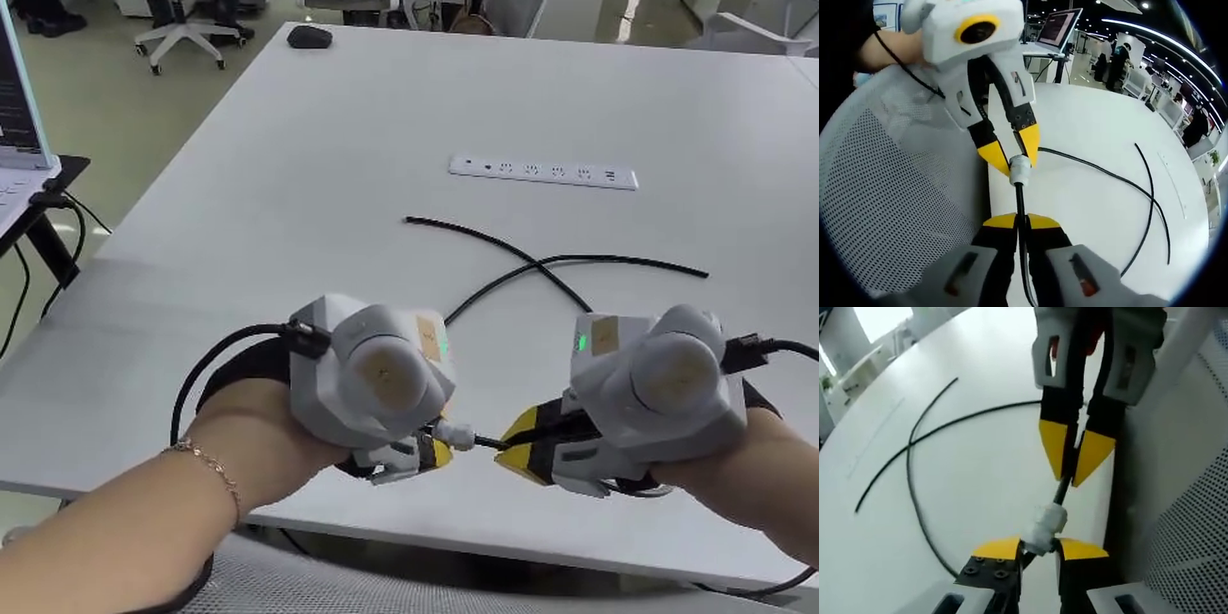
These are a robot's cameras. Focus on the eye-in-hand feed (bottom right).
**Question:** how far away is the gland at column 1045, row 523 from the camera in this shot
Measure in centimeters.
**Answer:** Roughly 10.7 cm.

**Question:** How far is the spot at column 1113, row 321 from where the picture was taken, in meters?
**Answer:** Roughly 0.085 m.

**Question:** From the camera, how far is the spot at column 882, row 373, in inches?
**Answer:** Roughly 33.8 in.

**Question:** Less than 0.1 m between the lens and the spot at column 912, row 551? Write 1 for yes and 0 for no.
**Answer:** 0

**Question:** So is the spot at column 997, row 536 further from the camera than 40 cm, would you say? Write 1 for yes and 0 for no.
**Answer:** 0

